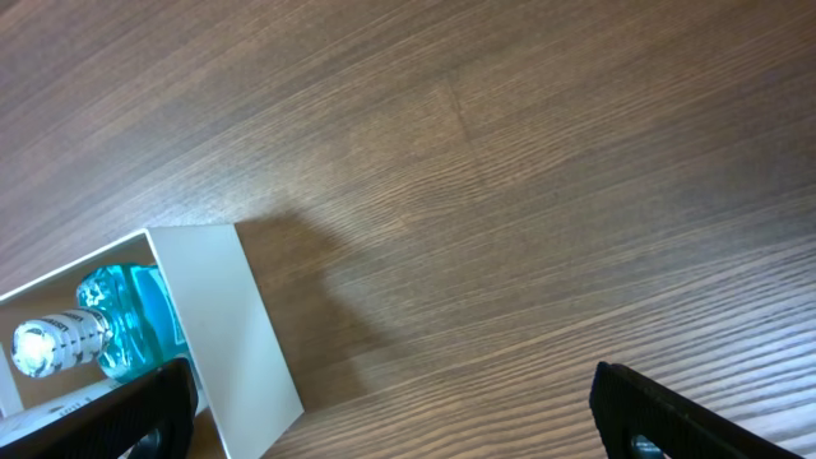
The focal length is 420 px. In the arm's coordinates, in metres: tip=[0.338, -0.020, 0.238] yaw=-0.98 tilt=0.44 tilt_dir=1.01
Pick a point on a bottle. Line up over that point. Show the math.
Bottle: pixel (120, 330)
Spot straight below the gripper: (462, 262)
Error right in the image: about -0.201 m
Error up in the image: about -0.035 m
Image right, in the arm's axes = (cos(yaw), sin(yaw)) = (cos(-0.98), sin(-0.98)) = (0.557, -0.830)
Image up, in the arm's axes = (-sin(yaw), cos(yaw)) = (0.830, 0.557)
Move = error right * image right + error up * image up = -0.201 * (0.557, -0.830) + (-0.035) * (0.830, 0.557) = (-0.141, 0.147) m
New position = tip + move = (0.338, -0.020) + (-0.141, 0.147) = (0.197, 0.127) m
Distance to move = sqrt((-0.141)^2 + 0.147^2) = 0.204 m
Already lined up (within 0.02 m)? 0.204 >= 0.02, so no
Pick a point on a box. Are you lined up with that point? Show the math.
Box: pixel (247, 390)
Spot straight below the gripper: (462, 262)
Error right in the image: about -0.158 m
Error up in the image: about -0.097 m
Image right, in the arm's axes = (cos(yaw), sin(yaw)) = (cos(-0.98), sin(-0.98)) = (0.557, -0.830)
Image up, in the arm's axes = (-sin(yaw), cos(yaw)) = (0.830, 0.557)
Move = error right * image right + error up * image up = -0.158 * (0.557, -0.830) + (-0.097) * (0.830, 0.557) = (-0.169, 0.077) m
New position = tip + move = (0.338, -0.020) + (-0.169, 0.077) = (0.169, 0.057) m
Distance to move = sqrt((-0.169)^2 + 0.077^2) = 0.186 m
Lined up (within 0.02 m)? 0.186 >= 0.02, so no
